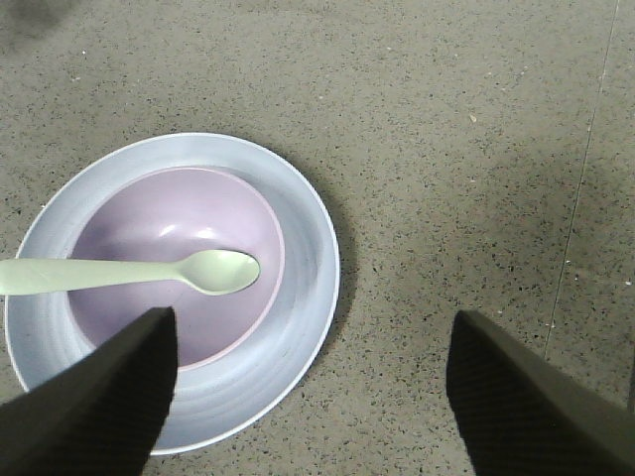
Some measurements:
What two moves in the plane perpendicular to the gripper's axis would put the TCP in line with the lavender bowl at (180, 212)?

It's 3.8 in left and 2.0 in down.

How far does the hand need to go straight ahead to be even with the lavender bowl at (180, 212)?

Estimated 9.3 in.

